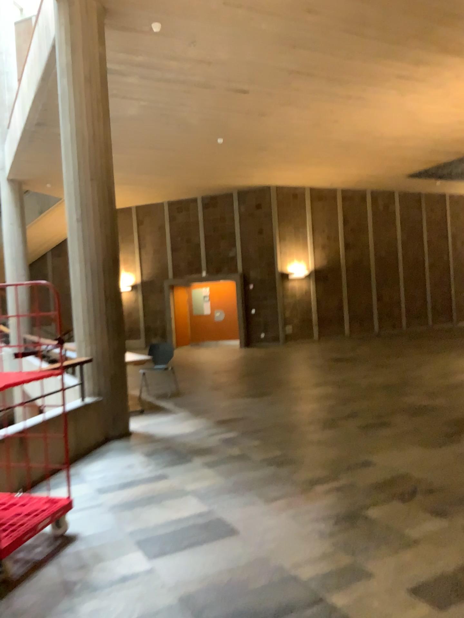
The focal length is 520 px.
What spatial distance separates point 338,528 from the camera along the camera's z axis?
126 inches

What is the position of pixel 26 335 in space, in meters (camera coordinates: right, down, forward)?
(-1.40, 0.19, 3.54)

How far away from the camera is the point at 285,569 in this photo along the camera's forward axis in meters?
2.76

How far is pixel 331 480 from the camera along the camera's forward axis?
13.2 feet

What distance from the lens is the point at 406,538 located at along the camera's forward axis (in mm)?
3029

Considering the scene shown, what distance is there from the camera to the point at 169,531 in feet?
10.8

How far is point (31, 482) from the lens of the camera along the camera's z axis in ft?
13.2

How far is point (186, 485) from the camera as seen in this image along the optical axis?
4105mm

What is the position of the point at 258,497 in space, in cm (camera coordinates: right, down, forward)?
(19, 138, 378)

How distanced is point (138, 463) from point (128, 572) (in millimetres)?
1864

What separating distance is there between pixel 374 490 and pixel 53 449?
2.28 m

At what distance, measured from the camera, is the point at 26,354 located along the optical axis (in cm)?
350

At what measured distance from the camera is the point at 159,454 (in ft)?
16.2

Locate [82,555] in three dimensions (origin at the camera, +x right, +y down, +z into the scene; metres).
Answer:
(-0.88, 1.45, 3.06)
